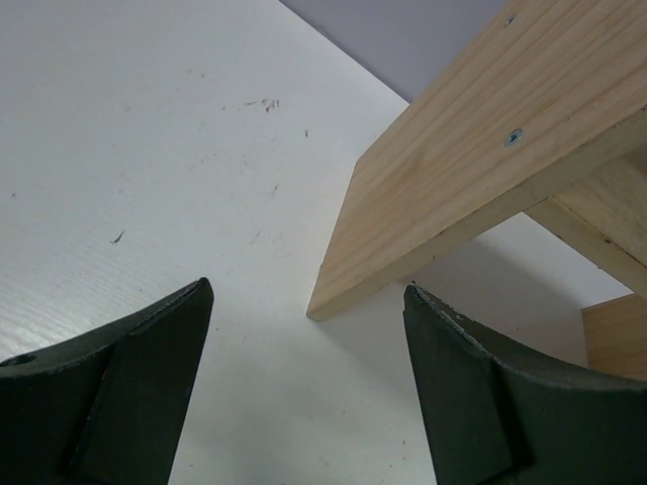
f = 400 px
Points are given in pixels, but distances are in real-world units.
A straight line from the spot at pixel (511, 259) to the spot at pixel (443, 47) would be 0.28 m long.
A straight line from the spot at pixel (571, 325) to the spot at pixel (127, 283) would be 0.53 m long.
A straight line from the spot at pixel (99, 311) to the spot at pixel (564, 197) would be 0.28 m long.
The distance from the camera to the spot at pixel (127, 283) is 0.28 m.
